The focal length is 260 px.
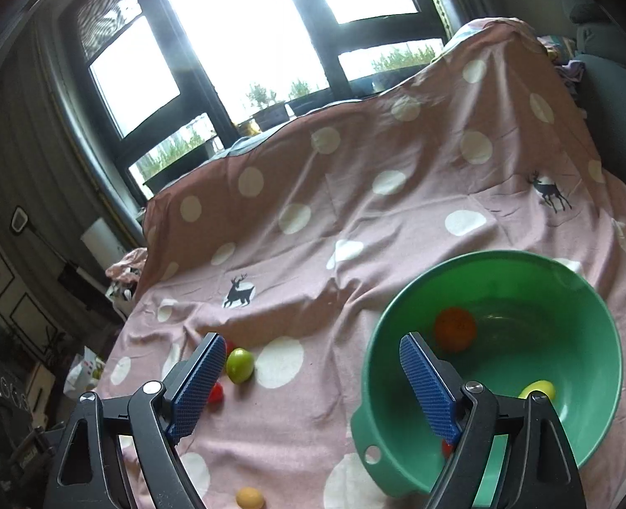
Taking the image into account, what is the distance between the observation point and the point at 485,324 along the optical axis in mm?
208

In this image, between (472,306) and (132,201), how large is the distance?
5.184 ft

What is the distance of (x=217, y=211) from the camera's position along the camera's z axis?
61.5 cm

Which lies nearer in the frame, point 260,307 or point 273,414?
point 273,414

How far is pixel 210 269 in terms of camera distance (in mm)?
555

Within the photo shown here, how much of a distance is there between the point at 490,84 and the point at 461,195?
0.271m

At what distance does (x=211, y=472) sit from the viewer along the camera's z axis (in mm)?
189

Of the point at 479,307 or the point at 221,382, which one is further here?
the point at 221,382

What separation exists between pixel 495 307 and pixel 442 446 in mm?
144

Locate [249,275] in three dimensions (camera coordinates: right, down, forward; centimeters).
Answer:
(-11.8, 3.8, 47.0)

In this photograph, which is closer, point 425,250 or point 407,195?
point 425,250

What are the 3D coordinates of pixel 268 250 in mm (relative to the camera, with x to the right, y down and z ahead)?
(-88, -9, 500)

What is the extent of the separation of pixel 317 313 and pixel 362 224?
0.622ft

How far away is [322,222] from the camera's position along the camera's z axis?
480 millimetres

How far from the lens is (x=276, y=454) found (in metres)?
0.194

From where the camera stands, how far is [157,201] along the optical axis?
62.4 centimetres

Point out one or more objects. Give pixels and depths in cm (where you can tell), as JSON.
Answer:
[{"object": "lime", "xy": [240, 365], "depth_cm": 28.1}, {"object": "yellow-green fruit", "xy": [539, 384]}, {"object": "orange fruit", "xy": [455, 329], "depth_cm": 19.9}, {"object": "green bowl", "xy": [503, 255], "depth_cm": 18.6}]

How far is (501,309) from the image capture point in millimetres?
203
